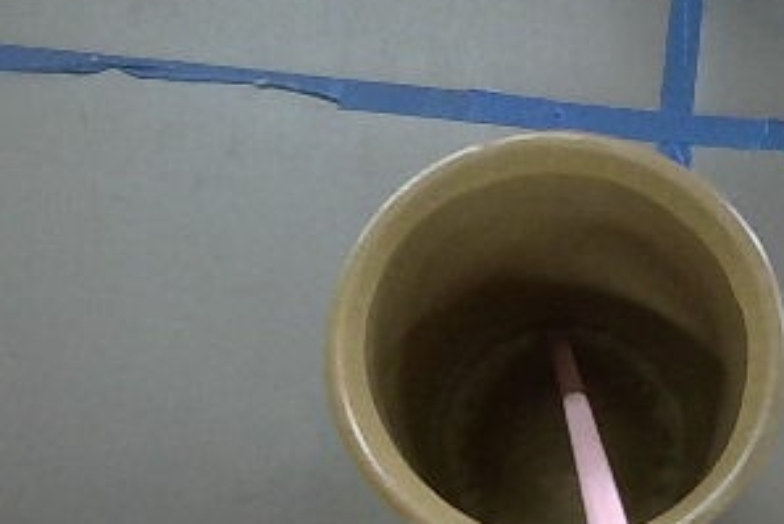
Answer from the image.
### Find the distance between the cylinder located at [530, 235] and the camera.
I'd estimate 0.250 m.

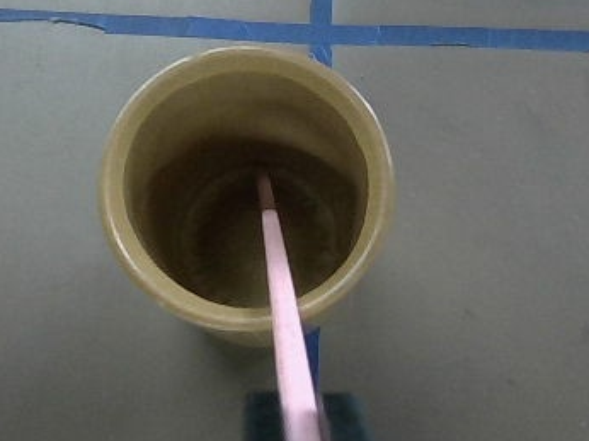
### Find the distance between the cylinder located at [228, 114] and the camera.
I'd estimate 0.256 m.

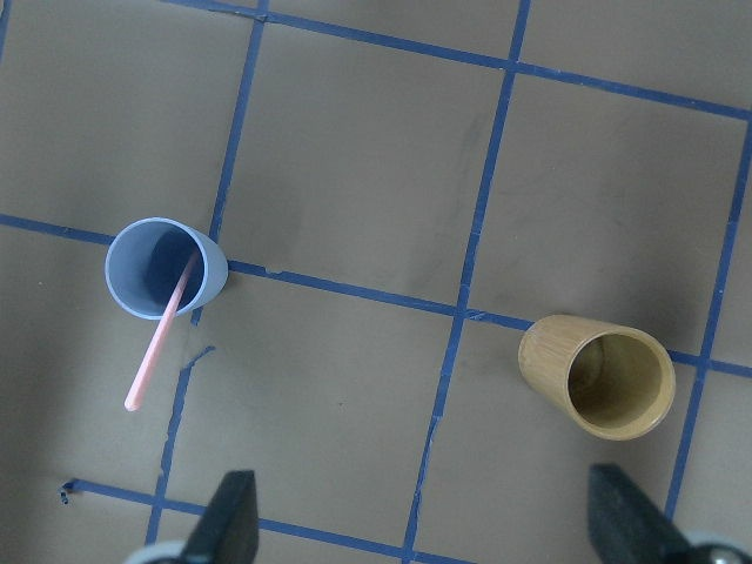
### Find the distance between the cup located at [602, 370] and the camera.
I'd estimate 0.506 m.

